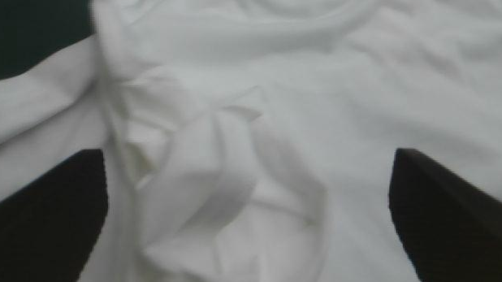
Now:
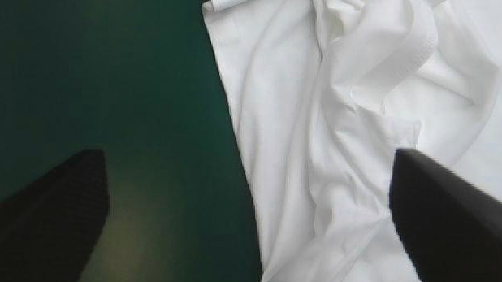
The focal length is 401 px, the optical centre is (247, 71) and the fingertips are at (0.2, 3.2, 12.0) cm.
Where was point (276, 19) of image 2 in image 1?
[68, 150]
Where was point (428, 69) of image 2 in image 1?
[258, 192]
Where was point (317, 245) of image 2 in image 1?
out of view
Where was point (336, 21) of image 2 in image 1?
[140, 157]
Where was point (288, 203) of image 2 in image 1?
out of view
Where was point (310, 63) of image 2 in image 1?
[121, 205]
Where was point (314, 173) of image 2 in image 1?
out of view
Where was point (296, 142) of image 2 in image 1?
out of view
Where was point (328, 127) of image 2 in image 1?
out of view
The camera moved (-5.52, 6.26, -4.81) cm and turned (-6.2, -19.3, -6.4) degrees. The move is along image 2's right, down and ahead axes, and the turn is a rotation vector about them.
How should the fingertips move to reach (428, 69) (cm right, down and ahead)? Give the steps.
Match in image 1: (258, 192)
Lens distortion: small
With the camera's turn undone = (258, 192) rotated by (6.2, 19.3, 6.4) degrees = (385, 160)
Disparity in y = 160 − 69 = 91 px
Pixels from centre = 160 − 71 = 89 px
Depth = (focal length × move down − pixels from centre × move ahead) ÷ disparity = (401 × 6.26 − 89 × (-4.81)) ÷ 91 = (2510.26 − (-428.09)) ÷ 91 = 2938.35 ÷ 91 = 32.3 cm
Right of the camera ≈ 14.4 cm
Down from the camera ≈ -0.1 cm
From the fingertips = (right, down, depth) − fingertips = (14.4, -0.1, 32.3) − (0.2, 3.2, 12.0) = (14.2, -3.3, 20.3) cm
Between the fingers? no
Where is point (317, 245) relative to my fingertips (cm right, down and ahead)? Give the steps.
Match in image 1: out of view, so can't triangulate
Depth by eye ≈ 25.6 cm
Right of the camera = (x − centre x) × depth ÷ focal length = (317 − 247) × 25.6 ÷ 401 = 4.5 cm
Down from the camera = (y − centre y) × depth ÷ focal length = (245 − 71) × 25.6 ÷ 401 = 11.1 cm
From the fingertips = (right, down, depth) − fingertips = (4.5, 11.1, 25.6) − (0.2, 3.2, 12.0) = (4.3, 7.9, 13.6) cm
Between the fingers? no
